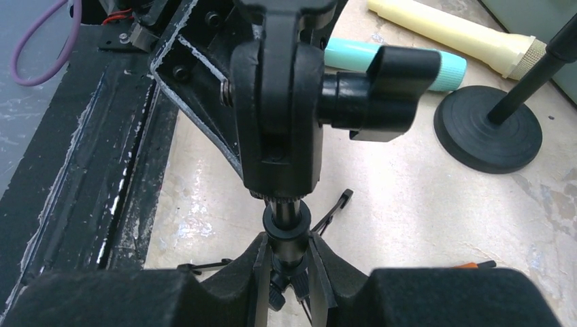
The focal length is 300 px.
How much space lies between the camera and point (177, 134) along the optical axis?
12.80 inches

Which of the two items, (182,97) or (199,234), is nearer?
(182,97)

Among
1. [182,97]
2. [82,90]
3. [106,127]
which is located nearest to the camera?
[182,97]

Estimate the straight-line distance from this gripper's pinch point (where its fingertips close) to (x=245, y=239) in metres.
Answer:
0.14

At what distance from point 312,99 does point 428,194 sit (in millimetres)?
261

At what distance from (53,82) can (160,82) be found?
0.32 meters

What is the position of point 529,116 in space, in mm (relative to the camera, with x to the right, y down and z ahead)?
(257, -55, 318)

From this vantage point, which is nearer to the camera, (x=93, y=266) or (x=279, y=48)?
(x=279, y=48)

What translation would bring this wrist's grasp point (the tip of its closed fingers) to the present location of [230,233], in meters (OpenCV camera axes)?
(-0.057, 0.026, 0.132)

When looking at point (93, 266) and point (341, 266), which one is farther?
point (93, 266)

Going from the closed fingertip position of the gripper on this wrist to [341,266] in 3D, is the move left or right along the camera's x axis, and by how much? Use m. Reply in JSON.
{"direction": "right", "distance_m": 0.017}

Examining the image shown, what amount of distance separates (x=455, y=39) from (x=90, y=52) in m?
0.47

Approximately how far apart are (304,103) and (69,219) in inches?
12.04

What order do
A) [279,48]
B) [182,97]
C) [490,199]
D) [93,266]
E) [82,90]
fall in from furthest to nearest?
[82,90] > [490,199] > [93,266] > [182,97] > [279,48]

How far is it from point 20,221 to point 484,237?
17.20 inches

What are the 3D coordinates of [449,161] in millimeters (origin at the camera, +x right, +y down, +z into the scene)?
(166, -6, 313)

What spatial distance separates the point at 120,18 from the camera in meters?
0.40

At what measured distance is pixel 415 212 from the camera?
287mm

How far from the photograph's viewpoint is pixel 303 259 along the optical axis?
14.5 centimetres

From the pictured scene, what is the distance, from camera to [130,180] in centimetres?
30.6

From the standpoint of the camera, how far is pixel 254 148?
3.26 inches

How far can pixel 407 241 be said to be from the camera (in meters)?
0.27

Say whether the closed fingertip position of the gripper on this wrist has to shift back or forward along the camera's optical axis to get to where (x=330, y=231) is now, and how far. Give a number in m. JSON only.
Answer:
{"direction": "forward", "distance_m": 0.133}

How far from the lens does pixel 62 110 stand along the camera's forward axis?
1.096ft

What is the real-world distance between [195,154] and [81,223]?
0.12 meters

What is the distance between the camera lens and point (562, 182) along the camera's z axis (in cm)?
30.1

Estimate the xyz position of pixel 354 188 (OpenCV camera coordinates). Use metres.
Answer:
(0.062, 0.021, 0.298)
